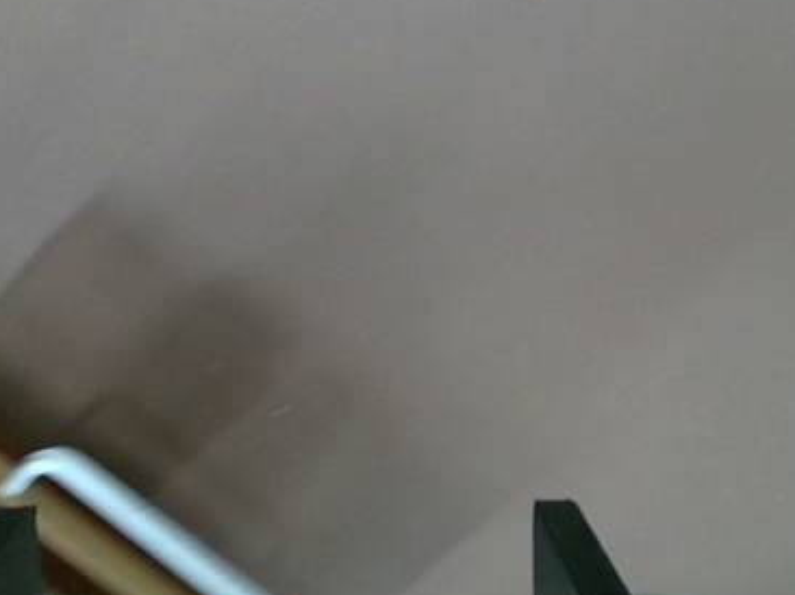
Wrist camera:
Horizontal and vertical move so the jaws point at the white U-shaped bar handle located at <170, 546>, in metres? left: 0.074, then down: 0.138
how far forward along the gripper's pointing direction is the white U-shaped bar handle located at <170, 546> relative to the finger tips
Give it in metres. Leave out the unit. 0.248
